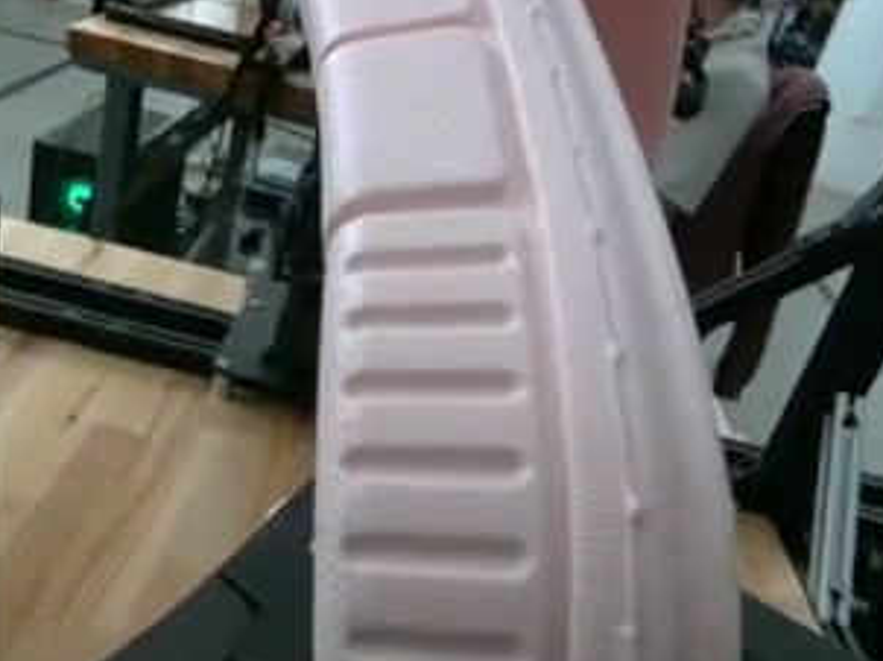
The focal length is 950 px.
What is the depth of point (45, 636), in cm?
45.6
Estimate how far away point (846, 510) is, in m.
0.64
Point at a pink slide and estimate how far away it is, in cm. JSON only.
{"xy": [527, 595], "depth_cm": 6.2}
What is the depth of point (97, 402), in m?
0.65
